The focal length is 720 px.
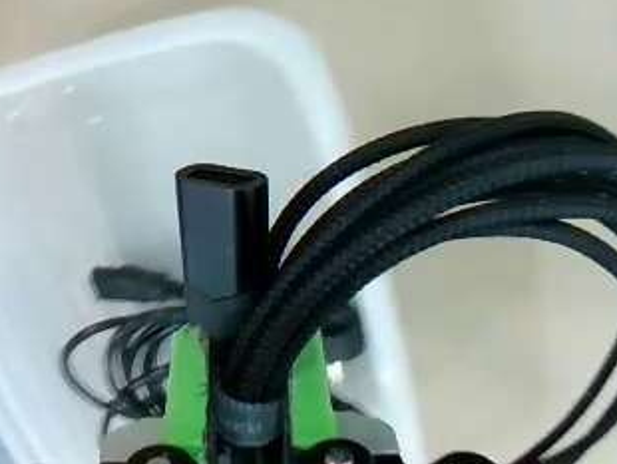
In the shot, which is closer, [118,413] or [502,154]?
[502,154]

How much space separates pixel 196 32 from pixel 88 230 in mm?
189

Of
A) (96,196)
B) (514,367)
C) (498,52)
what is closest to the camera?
(498,52)

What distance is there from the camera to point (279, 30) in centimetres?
26.5

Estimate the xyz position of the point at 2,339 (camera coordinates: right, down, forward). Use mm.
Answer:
(-163, 59, 361)

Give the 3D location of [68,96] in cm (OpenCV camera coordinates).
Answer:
(-13.1, -7.4, 37.7)

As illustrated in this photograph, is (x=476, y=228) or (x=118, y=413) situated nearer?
(x=476, y=228)

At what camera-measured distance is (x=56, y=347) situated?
0.407 metres

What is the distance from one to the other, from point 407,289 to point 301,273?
0.313 metres

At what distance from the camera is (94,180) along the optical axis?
0.399 m

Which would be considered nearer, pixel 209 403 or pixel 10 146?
pixel 209 403

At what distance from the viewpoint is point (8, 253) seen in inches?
14.76

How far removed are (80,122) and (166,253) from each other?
3.61 inches

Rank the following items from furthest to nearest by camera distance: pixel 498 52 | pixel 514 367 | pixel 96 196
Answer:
pixel 514 367, pixel 96 196, pixel 498 52

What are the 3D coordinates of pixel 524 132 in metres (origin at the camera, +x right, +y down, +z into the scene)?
(0.041, -0.019, 0.133)

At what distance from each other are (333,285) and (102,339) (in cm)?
34.0

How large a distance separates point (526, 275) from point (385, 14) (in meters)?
0.180

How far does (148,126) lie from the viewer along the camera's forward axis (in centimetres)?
38.5

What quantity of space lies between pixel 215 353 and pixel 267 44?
15.5 cm

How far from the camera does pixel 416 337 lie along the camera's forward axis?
45.2 centimetres

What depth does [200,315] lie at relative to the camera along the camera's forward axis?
5.35 inches

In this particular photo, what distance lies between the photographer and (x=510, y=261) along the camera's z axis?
42.5 cm

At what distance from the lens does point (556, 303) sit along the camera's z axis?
43.6 cm
